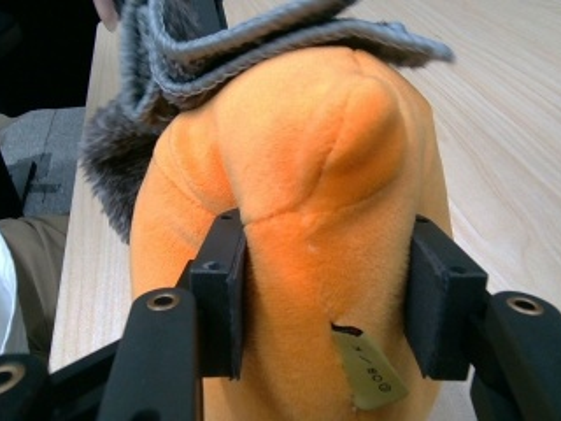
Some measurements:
Prompt: Which one is more distant from the lens: the spot at pixel 211,320 or the spot at pixel 2,206?
Response: spot at pixel 2,206

Prompt: How far does the spot at pixel 300,176 lie from the point of view of this shot? I need it in cm. Number only.
Response: 7.6

Prompt: Now determine: the spot at pixel 346,265 or the spot at pixel 205,20, which is farther from the camera?
Response: spot at pixel 205,20

Prompt: The spot at pixel 553,57 — depth? I need it in cm. Number only.
Response: 33.9

Prompt: Give me the range from the camera to the spot at pixel 277,258. I need it in cm. Number only.
Response: 7.9

